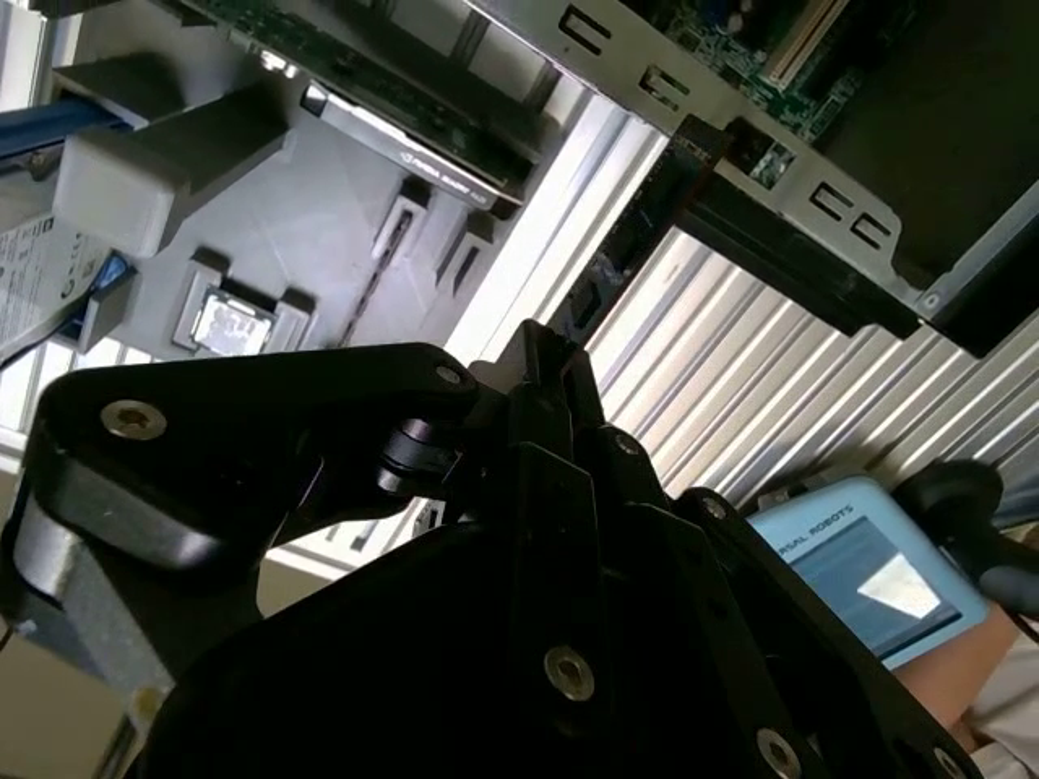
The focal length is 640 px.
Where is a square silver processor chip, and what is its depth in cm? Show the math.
Pixel: (232, 328)
Edge pixels: (200, 313), (265, 343)
Span in the image = sqrt((265 - 200)^2 + (343 - 313)^2) = 72 px
Real span: about 3.5 cm
Distance = focal length * real span / span in the image = 640 * 3.5 / 72 = 31.1 cm
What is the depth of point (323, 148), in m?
0.30
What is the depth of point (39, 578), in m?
0.07
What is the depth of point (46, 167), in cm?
23.1
